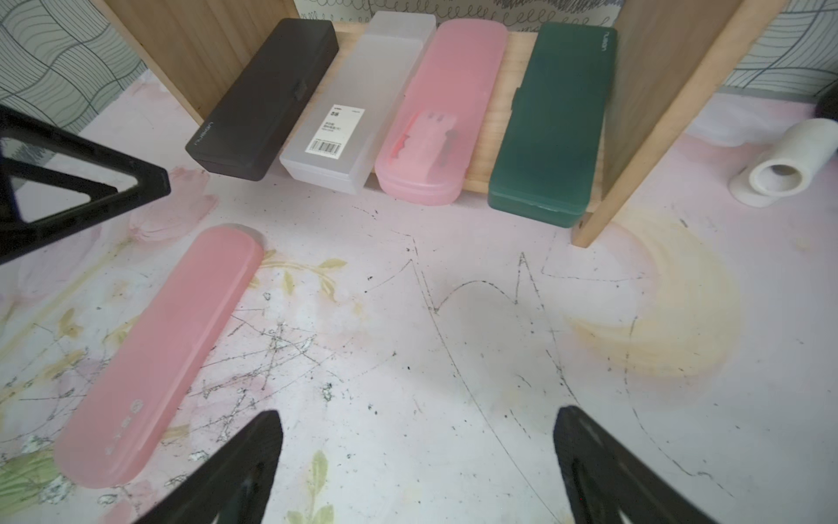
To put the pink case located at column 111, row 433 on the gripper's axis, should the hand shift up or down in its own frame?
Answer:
Down
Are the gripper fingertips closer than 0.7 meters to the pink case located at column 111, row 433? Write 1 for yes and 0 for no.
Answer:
1
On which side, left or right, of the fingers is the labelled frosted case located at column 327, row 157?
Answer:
Left
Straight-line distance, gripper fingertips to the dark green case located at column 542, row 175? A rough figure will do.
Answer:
18 centimeters
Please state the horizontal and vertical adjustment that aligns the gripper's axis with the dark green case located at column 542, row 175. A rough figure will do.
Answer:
Right by 9 centimeters, up by 4 centimeters
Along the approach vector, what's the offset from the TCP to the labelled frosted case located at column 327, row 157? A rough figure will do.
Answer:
19 centimeters
